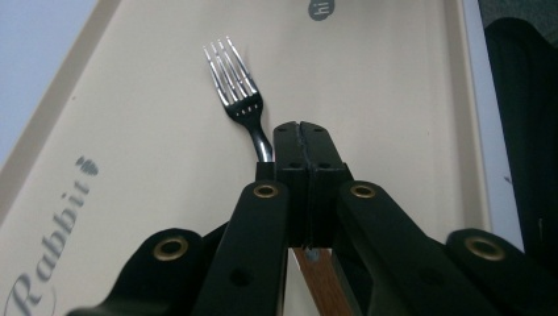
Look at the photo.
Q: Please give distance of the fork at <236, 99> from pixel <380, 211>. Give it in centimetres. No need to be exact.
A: I get 13 cm.
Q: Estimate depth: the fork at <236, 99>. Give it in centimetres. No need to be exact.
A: Roughly 18 cm from the viewpoint.
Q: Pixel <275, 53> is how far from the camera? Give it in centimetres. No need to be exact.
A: Around 19 cm.
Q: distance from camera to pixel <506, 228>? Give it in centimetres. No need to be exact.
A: Maybe 13 cm.
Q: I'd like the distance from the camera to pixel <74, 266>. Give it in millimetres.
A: Around 153 mm.
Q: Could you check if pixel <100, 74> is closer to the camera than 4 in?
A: no
